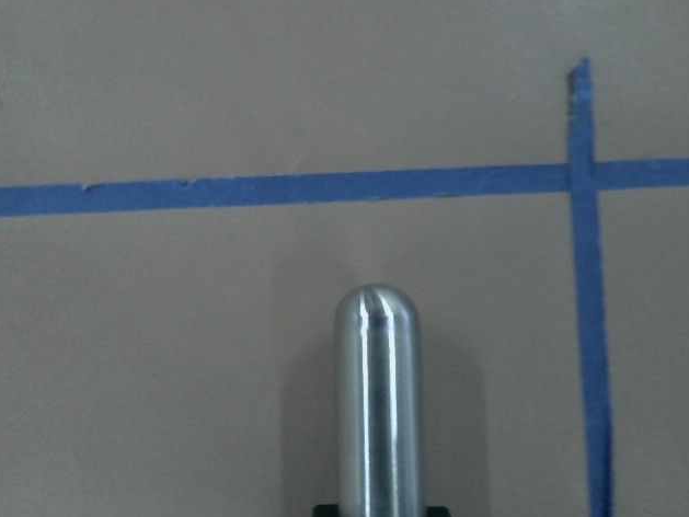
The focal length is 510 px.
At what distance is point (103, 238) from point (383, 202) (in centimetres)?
9.2

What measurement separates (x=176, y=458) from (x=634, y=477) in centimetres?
15.2

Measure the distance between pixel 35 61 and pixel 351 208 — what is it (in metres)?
0.11

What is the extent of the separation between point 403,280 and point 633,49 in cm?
11.4

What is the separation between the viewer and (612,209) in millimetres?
174

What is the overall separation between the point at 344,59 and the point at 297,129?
0.03m

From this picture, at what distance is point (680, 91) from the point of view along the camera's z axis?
6.98 inches

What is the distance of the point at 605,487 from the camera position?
0.17 meters

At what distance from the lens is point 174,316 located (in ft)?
0.54

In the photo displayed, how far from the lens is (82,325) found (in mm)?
164

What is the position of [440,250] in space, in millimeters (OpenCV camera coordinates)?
(32, -3, 171)

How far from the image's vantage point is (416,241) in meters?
0.17

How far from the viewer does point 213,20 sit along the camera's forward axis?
0.17 meters

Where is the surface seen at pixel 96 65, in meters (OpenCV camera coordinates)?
(-0.082, -0.064, 0.168)

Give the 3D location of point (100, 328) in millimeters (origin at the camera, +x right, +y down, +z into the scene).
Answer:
(-79, 22, 164)

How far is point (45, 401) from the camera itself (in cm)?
16.2

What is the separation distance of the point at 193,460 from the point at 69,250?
0.08 metres

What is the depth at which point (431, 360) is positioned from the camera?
0.554 ft
